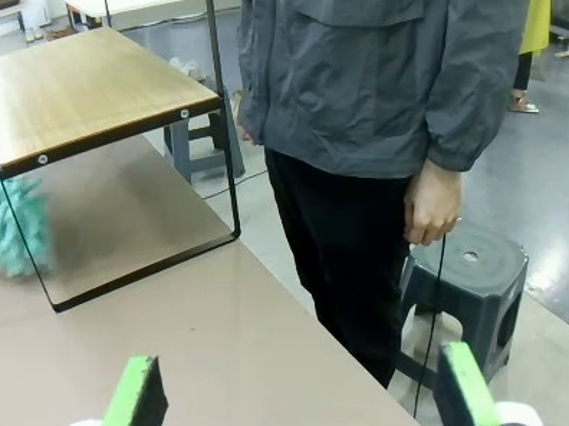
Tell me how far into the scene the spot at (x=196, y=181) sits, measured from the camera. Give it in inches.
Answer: approximately 92.7 inches
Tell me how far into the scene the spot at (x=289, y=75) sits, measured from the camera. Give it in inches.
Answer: approximately 26.3 inches
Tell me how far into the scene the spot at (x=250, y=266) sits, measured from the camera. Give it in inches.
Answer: approximately 20.3 inches
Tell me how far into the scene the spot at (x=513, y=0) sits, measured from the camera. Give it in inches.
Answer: approximately 19.1 inches
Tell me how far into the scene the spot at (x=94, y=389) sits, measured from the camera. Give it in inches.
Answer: approximately 15.3 inches
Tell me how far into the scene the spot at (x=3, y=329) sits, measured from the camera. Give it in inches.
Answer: approximately 17.5 inches
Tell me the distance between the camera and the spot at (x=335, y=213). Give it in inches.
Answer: approximately 29.4 inches
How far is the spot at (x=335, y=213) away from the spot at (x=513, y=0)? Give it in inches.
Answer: approximately 15.2 inches
